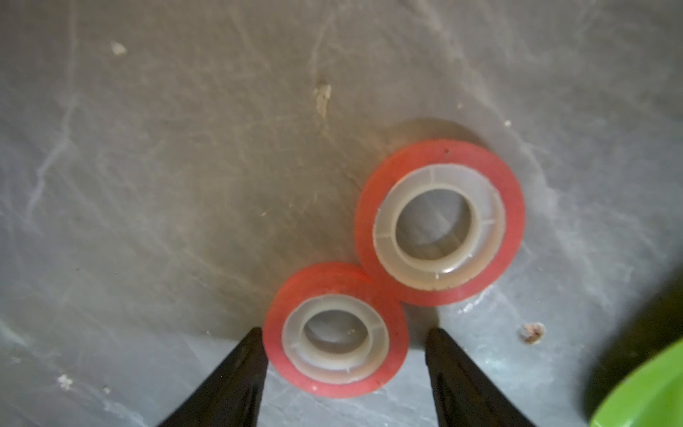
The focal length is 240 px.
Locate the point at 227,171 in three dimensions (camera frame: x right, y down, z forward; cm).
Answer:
(-3.9, -1.1, 8.0)

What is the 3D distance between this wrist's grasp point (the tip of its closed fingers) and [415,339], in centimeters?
3.0

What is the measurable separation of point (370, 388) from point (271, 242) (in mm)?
65

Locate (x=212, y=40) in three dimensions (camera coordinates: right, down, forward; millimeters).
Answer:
(-38, -45, 69)

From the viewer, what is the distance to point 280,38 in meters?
0.068

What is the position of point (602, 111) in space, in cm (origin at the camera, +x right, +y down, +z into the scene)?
(7.6, -2.7, 7.0)

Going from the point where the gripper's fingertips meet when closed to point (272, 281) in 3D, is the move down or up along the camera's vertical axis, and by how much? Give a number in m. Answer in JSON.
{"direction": "up", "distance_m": 0.024}

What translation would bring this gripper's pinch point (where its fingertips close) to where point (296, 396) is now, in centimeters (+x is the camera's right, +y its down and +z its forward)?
(-2.2, 3.2, 1.5)

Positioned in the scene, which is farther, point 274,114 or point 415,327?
point 415,327

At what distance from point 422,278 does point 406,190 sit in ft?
0.100

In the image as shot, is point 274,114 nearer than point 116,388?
Yes

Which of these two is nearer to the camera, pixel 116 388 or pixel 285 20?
pixel 285 20

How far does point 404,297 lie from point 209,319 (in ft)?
0.262

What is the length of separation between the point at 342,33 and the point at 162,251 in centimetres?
9.5

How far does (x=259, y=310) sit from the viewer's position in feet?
0.317

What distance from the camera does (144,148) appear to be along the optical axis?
7.9 centimetres

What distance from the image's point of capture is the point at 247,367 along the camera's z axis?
0.082 metres

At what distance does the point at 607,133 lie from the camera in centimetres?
7.2

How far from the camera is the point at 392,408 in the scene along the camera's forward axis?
11.0 cm

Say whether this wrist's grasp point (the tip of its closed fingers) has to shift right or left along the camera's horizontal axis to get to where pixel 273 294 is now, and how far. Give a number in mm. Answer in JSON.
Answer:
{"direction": "left", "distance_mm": 27}

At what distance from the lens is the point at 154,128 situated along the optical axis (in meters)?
0.077

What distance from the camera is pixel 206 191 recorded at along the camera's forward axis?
0.271 ft

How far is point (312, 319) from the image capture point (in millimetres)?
96

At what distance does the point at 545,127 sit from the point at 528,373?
0.310 ft

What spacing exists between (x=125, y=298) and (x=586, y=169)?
6.88 inches
